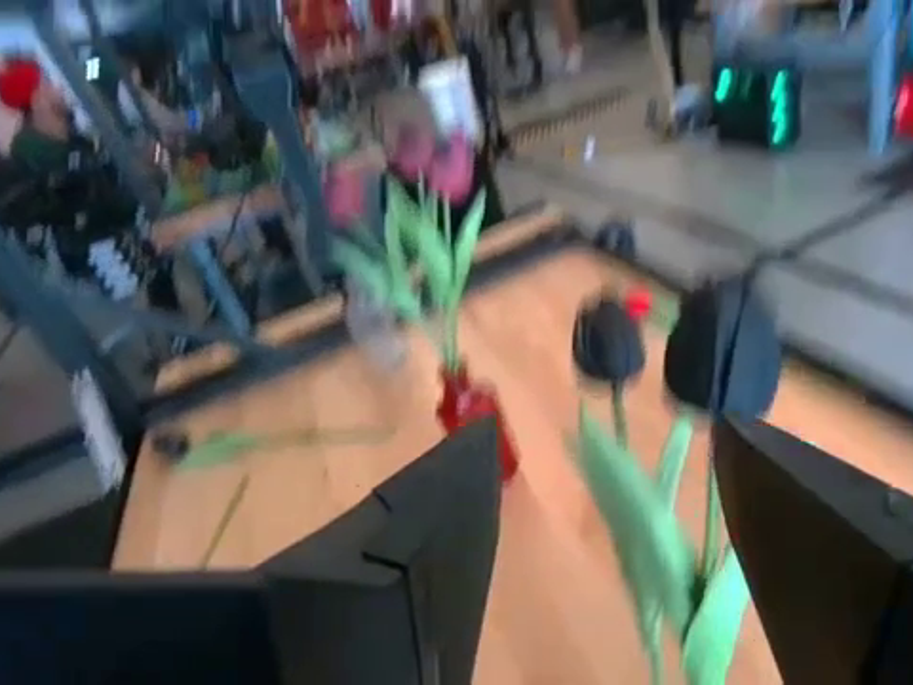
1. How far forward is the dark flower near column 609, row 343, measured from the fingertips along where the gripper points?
16.4 centimetres
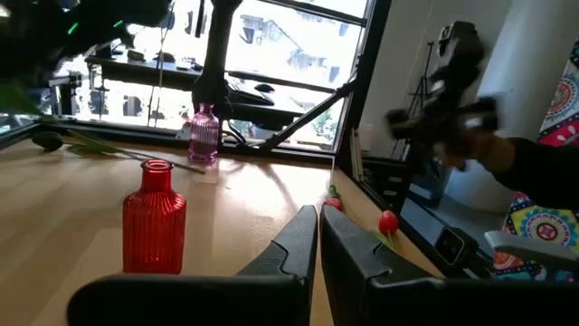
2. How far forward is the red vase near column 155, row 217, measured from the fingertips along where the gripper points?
15.2 centimetres
